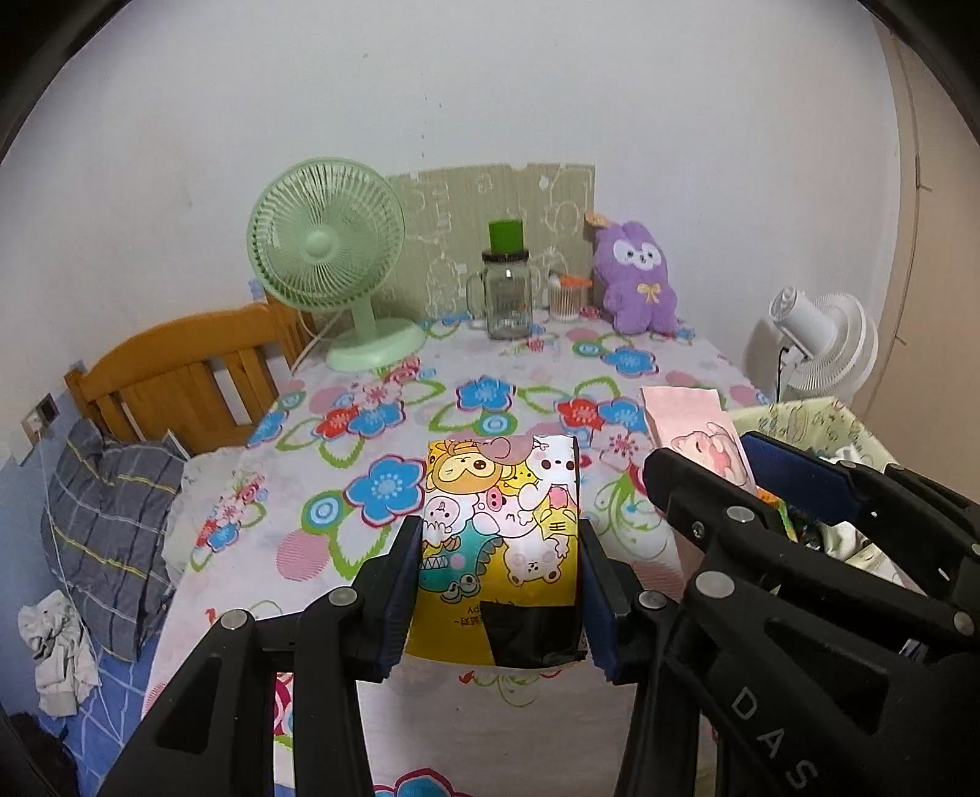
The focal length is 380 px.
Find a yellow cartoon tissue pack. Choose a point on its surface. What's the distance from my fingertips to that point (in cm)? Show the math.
Where the fingertips would meet: pixel (493, 526), depth ≈ 13.1 cm
Yellow cartoon tissue pack: pixel (498, 571), depth ≈ 9.7 cm
Forward = object depth − fingertip depth = 9.7 − 13.1 = -3.4 cm
Right of the fingertips ≈ 0.1 cm
Down from the fingertips ≈ 0.4 cm
Straight-line distance = √(forward² + right² + down²) = √((-3.4)² + 0.1² + 0.4²) = 3.4 cm
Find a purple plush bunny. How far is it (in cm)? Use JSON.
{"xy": [631, 264], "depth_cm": 55.6}
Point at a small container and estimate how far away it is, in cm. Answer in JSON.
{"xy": [566, 292], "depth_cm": 60.1}
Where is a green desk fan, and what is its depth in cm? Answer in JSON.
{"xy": [328, 225], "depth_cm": 37.5}
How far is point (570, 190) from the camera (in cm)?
56.8
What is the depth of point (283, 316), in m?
0.61
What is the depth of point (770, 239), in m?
0.61
